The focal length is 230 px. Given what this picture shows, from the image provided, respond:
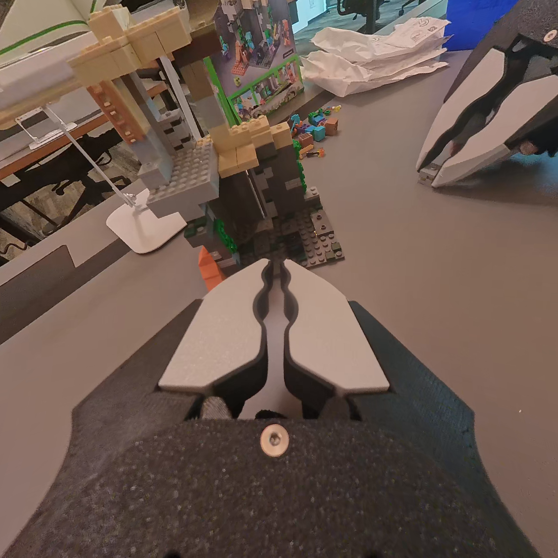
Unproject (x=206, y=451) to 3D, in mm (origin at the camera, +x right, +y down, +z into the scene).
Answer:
(-15, 35, 47)

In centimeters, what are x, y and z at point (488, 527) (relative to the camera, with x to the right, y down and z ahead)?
(3.7, 4.4, 4.1)

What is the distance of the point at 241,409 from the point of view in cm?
14.9

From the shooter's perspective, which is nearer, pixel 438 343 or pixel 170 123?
pixel 438 343

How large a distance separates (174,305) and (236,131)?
16.7 cm

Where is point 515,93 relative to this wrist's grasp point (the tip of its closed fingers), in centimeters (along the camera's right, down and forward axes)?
(17.5, -12.7, 2.8)

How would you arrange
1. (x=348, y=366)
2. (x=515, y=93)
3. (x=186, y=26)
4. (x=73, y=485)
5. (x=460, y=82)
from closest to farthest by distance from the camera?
(x=73, y=485) < (x=348, y=366) < (x=186, y=26) < (x=515, y=93) < (x=460, y=82)

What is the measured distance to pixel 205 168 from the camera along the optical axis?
165 millimetres

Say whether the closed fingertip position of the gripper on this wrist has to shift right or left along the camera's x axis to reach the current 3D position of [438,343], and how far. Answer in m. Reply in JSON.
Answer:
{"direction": "right", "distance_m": 0.104}

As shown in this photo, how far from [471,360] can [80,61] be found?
279 mm

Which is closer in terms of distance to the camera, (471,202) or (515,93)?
(515,93)

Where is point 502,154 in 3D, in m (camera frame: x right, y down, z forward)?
(0.177, -0.099, 0.186)

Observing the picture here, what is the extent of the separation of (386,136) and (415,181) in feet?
0.359

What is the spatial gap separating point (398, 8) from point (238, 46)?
5045 millimetres

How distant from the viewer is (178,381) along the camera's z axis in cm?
6.4

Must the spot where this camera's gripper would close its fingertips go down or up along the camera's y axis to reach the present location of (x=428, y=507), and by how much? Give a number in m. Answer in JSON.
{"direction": "down", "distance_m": 0.049}

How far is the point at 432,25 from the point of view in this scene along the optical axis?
15.37 inches

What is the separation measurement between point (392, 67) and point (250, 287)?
513 mm

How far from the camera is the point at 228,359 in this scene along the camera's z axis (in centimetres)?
7.0

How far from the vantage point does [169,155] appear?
180 millimetres

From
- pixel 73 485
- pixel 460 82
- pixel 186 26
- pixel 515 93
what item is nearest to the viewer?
pixel 73 485

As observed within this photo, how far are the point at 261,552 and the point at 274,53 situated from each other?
0.594 metres

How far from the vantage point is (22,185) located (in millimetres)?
1155

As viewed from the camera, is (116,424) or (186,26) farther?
(186,26)

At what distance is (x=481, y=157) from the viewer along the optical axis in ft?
0.626

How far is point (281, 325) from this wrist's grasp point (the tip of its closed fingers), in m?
0.065

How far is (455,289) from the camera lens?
16.9cm
